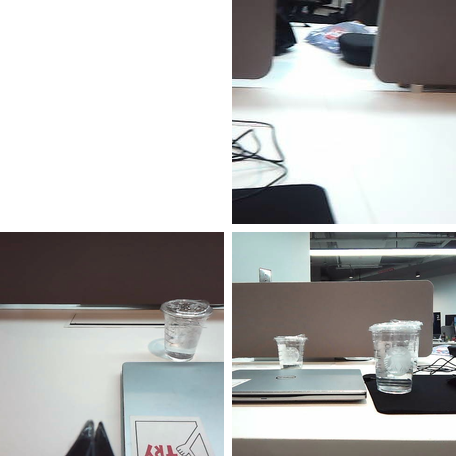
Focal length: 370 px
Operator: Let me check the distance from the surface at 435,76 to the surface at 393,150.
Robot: Somewhere around 11.3 inches.
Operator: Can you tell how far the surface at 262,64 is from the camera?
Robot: Maybe 27.5 inches.
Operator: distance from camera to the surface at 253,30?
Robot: The surface at 253,30 sits about 26.2 inches away.
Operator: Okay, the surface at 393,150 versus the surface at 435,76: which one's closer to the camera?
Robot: the surface at 393,150
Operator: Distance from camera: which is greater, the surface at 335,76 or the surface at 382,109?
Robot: The more distant is the surface at 335,76.
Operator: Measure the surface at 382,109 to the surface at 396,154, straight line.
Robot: It comes to 6.5 inches.
